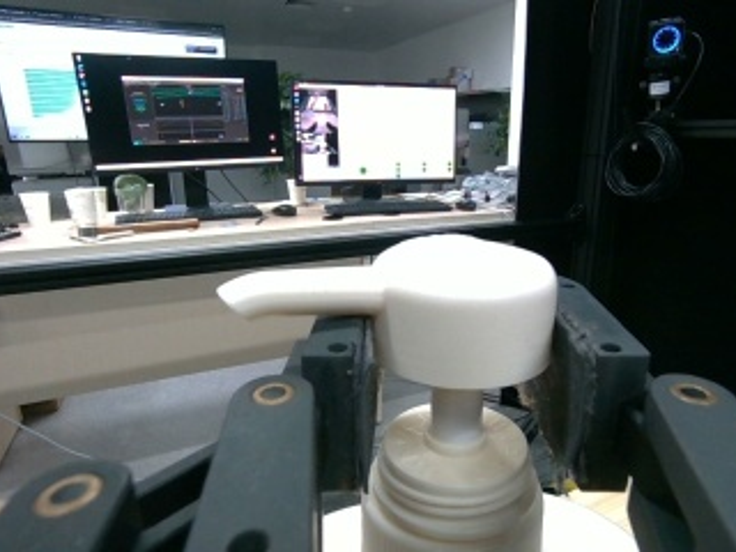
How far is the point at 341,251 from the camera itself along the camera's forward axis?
1.057 meters

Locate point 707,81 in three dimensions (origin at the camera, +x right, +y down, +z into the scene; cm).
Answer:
(73.0, -42.0, 100.8)

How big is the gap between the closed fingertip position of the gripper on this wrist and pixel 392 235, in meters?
0.991

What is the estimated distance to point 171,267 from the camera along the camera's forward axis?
3.094 ft

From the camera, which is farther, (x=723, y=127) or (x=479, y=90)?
(x=479, y=90)

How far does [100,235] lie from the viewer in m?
1.386

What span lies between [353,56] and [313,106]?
4.247m

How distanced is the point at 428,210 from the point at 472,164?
3.543m

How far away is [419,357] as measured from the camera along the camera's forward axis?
0.086 m

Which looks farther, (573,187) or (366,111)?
(366,111)

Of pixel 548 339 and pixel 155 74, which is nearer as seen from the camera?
pixel 548 339

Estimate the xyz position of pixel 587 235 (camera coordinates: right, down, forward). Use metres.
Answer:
(0.574, -0.105, 1.257)

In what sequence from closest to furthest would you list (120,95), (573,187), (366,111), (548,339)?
(548,339)
(573,187)
(120,95)
(366,111)

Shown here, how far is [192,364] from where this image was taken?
4.946 feet

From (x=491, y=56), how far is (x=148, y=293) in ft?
14.861

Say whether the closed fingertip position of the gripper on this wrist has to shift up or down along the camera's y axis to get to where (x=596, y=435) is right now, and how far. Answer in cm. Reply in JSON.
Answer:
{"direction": "down", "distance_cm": 1.8}

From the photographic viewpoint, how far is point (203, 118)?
1.677 metres

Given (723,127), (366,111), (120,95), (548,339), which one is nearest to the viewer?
(548,339)

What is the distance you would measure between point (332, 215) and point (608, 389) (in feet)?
5.236

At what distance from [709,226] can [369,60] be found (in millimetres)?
5179

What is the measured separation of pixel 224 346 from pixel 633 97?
129.1 cm

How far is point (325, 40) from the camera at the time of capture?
5242mm

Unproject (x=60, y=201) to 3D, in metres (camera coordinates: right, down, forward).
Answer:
(-0.941, -0.231, 1.619)

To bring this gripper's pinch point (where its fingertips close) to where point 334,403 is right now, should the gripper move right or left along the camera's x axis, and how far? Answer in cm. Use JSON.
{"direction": "left", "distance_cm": 2.5}

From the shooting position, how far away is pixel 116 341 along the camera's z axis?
4.652 ft

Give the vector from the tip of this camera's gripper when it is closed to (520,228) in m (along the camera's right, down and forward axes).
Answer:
(0.360, -0.125, 1.098)

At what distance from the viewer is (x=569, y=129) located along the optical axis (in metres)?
1.226
